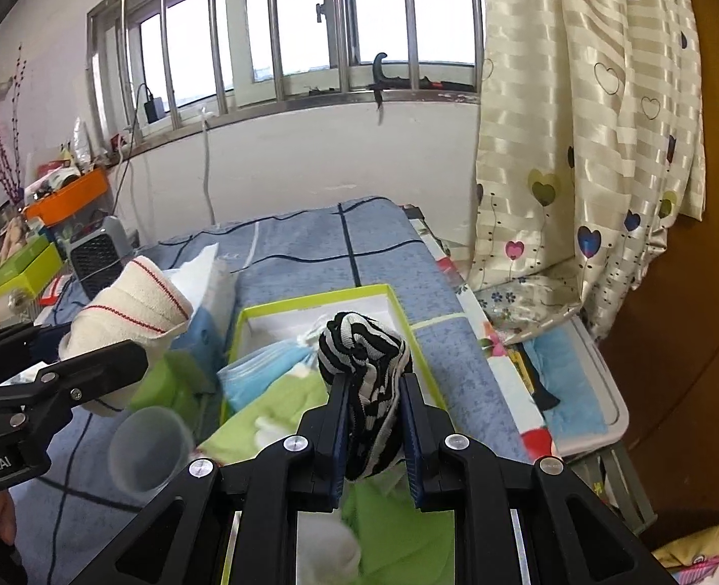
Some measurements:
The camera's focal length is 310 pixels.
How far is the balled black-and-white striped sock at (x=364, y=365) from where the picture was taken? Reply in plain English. Seen from the camera, the balled black-and-white striped sock at (x=364, y=365) lies at a depth of 12.0 centimetres.
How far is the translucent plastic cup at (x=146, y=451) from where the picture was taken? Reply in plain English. Seen from the camera, the translucent plastic cup at (x=146, y=451) lies at a depth of 14.4 centimetres.
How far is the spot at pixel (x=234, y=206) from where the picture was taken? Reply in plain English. Seen from the camera, the spot at pixel (x=234, y=206) lies at a depth of 69.1 centimetres.
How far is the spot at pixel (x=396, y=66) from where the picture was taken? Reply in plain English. Seen from the camera, the spot at pixel (x=396, y=66) lies at a depth of 55.1 centimetres.
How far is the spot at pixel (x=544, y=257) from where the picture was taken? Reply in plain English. Seen from the camera, the spot at pixel (x=544, y=257) lies at a depth of 57.4 centimetres.
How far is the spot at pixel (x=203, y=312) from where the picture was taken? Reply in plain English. Seen from the camera, the spot at pixel (x=203, y=312) lies at a depth of 25.0 centimetres.
